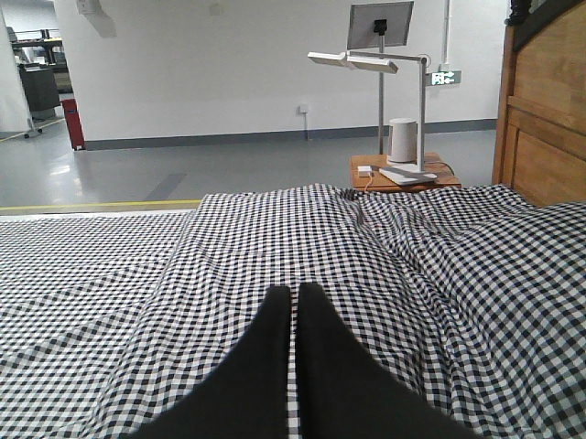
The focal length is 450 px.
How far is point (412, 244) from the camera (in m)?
1.05
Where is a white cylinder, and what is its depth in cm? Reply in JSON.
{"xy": [401, 128], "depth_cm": 188.3}
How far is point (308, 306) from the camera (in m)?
0.10
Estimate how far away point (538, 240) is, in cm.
80.5
